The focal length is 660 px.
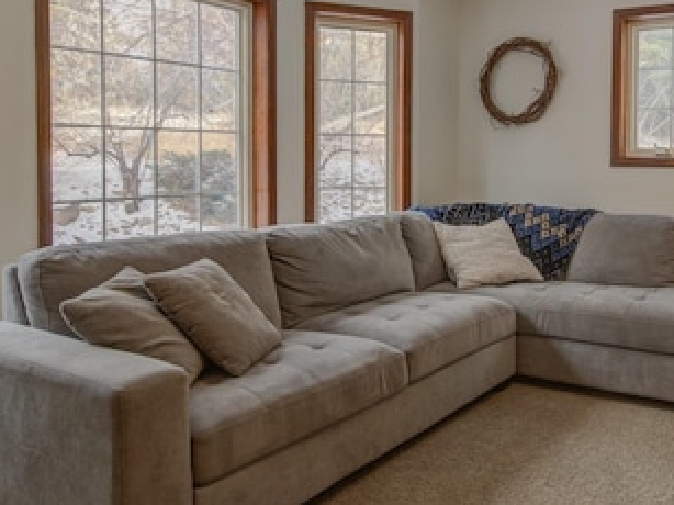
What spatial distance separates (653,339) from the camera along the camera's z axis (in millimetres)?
2796

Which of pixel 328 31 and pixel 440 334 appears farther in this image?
pixel 328 31

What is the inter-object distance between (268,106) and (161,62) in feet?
1.97

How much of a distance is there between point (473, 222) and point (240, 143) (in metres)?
1.40

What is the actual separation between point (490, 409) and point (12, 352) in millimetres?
1867

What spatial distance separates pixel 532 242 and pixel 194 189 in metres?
1.87

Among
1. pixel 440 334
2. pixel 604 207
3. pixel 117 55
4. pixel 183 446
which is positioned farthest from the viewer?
pixel 604 207

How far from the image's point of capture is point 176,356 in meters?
2.18

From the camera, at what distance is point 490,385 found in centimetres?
307

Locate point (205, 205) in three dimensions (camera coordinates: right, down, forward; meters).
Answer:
(-0.65, -0.26, 3.65)

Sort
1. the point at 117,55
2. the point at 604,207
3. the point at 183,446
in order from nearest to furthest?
the point at 183,446
the point at 117,55
the point at 604,207

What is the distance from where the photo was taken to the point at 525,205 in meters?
3.93

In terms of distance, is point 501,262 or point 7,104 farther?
point 501,262

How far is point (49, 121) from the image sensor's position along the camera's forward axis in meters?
2.93

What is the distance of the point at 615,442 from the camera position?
256 centimetres

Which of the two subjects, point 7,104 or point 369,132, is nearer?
point 7,104

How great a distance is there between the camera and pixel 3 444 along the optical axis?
210 centimetres

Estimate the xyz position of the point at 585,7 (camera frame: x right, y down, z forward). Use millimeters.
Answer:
(1530, -1522, 3740)

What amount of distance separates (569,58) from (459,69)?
804mm

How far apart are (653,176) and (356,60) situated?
1.96 m

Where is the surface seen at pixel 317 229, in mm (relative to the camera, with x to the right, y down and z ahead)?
(-73, -119, 3211)

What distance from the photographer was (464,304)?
9.88 ft

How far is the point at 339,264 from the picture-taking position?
3.12m
